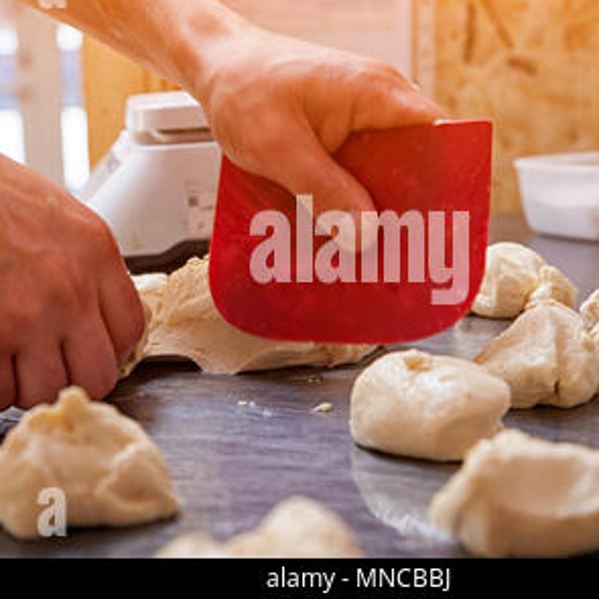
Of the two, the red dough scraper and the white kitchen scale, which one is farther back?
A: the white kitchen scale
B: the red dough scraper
A

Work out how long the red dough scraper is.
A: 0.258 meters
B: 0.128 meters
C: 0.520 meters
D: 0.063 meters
B

